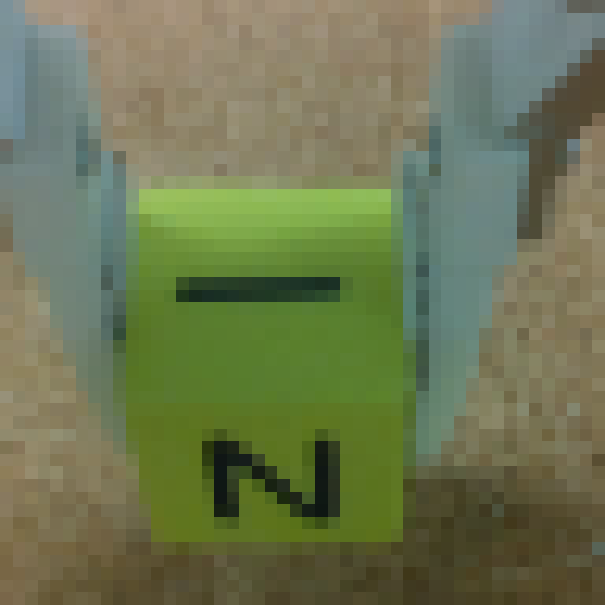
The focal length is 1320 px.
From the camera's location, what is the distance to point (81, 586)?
8.15 inches

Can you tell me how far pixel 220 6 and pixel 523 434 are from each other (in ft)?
0.55

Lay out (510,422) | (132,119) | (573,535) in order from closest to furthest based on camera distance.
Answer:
1. (573,535)
2. (510,422)
3. (132,119)

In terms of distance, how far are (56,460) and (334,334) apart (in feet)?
0.26

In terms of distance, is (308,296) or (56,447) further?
(56,447)

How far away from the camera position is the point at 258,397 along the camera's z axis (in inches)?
6.55

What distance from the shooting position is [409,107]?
1.000 ft

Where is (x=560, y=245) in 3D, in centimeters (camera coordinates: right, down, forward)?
(5.1, -1.1, 26.2)

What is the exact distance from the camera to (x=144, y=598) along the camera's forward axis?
204mm

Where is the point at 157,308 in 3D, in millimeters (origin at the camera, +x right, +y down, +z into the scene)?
(-19, 1, 172)

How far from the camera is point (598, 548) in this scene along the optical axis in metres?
0.20

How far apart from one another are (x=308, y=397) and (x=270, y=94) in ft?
0.52

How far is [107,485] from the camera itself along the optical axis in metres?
0.22

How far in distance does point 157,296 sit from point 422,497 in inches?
2.58

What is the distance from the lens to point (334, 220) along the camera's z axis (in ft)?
0.58

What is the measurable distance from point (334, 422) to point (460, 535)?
0.05m

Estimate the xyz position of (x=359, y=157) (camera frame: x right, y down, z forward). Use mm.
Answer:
(12, -32, 291)

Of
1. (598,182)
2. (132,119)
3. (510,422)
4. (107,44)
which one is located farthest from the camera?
(107,44)

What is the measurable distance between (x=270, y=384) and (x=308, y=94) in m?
0.16

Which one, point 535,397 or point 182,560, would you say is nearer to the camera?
point 182,560

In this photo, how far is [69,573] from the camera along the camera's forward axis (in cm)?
20.9

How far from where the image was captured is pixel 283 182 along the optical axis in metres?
0.29
